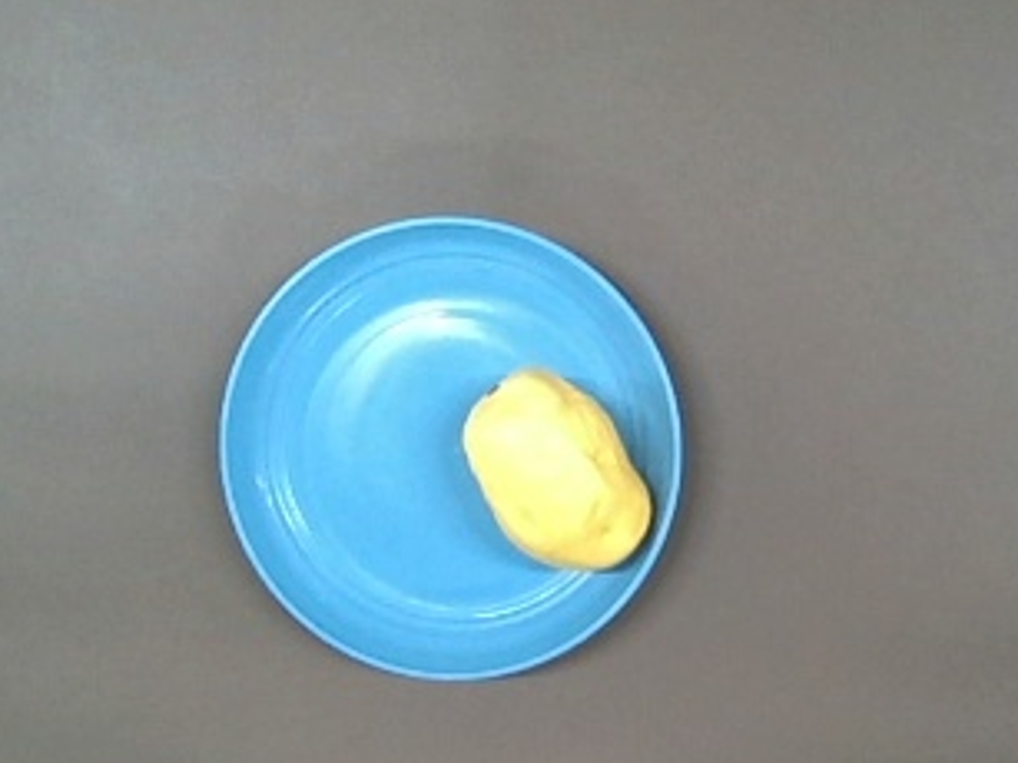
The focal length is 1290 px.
**Tell me which is wider in reality: the yellow potato or the blue plate at [366, 525].
A: the blue plate
B: the yellow potato**
A

**In the wrist camera image, does the yellow potato need to be moved right or left to be at the blue plate at [366, 525]?
A: left
B: right**
A

